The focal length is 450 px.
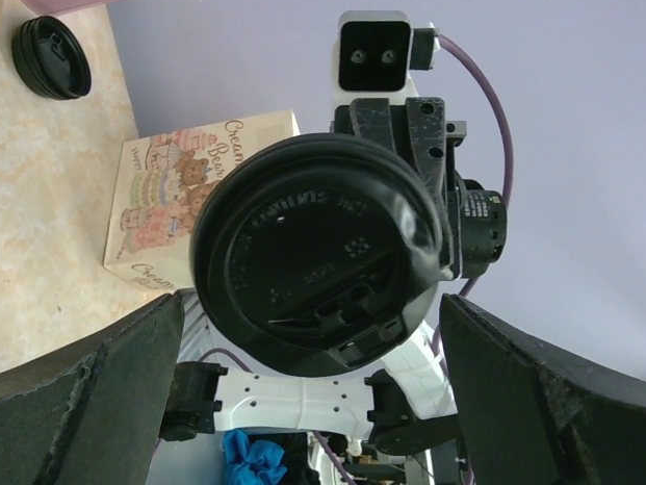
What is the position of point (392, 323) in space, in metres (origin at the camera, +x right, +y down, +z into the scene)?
(0.024, 0.028, 0.160)

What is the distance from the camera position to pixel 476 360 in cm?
11.4

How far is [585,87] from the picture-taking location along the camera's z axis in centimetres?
71.8

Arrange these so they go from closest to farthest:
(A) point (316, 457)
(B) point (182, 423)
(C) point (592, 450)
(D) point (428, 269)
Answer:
(C) point (592, 450)
(D) point (428, 269)
(B) point (182, 423)
(A) point (316, 457)

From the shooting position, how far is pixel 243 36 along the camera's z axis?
74.8 centimetres

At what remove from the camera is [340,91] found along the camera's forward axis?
0.280 metres

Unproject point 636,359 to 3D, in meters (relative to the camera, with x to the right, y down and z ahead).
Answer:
(0.587, 0.220, 0.853)

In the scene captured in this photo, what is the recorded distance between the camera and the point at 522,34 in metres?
0.703

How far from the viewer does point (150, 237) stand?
60.8 centimetres

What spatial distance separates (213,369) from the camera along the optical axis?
560mm

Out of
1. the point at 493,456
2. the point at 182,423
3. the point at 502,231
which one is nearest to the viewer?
the point at 493,456

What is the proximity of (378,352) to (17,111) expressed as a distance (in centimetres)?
51.9

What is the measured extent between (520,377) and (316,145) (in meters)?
0.086

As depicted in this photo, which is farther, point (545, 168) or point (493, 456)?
point (545, 168)

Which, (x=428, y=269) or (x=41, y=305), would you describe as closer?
(x=428, y=269)

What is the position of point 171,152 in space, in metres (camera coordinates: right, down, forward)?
(-0.227, -0.134, 0.663)

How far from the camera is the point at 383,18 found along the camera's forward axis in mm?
260

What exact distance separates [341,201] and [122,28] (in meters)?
0.802

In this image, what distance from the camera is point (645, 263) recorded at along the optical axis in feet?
2.613

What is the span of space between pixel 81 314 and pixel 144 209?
0.166m

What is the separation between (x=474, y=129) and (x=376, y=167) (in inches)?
26.00

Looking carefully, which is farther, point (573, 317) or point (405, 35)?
point (573, 317)
